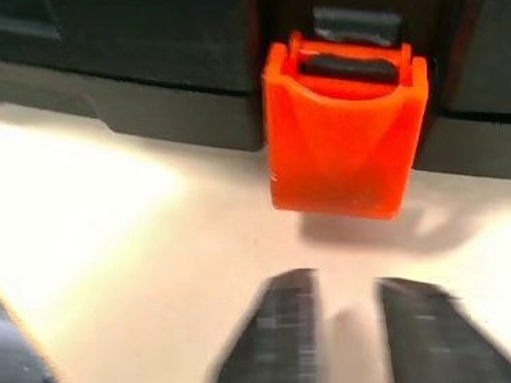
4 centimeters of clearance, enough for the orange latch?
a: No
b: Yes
b
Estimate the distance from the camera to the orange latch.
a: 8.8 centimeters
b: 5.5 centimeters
a
